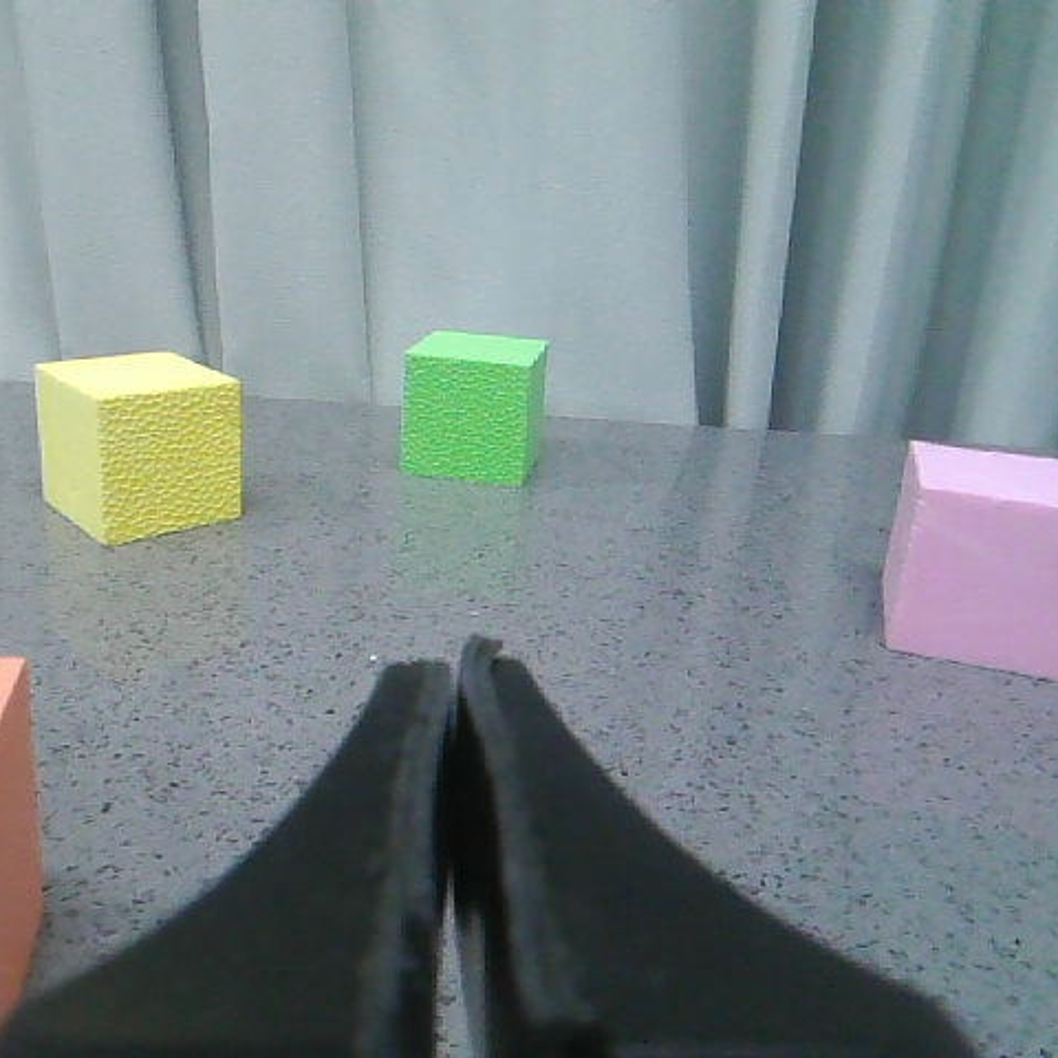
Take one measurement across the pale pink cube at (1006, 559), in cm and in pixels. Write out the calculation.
Real size ≈ 7.7 cm
Edge pixels: (986, 667), (1026, 457)
Size in pixels = √((1026 - 986)² + (667 - 457)²) = 214 px
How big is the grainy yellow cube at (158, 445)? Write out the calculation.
Real size ≈ 8.2 cm
Edge pixels: (42, 454), (240, 440)
Size in pixels = √((240 - 42)² + (454 - 440)²) = 198 px
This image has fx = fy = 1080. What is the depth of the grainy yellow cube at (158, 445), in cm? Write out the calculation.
Depth = focal length · real size / size in pixels = 1080 · 8.2 / 198 = 44.7 cm
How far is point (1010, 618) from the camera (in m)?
0.356
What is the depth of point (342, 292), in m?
0.630
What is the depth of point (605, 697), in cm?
33.1
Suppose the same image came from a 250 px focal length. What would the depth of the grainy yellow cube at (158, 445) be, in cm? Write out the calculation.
Depth = focal length · real size / size in pixels = 250 · 8.2 / 198 = 10.4 cm
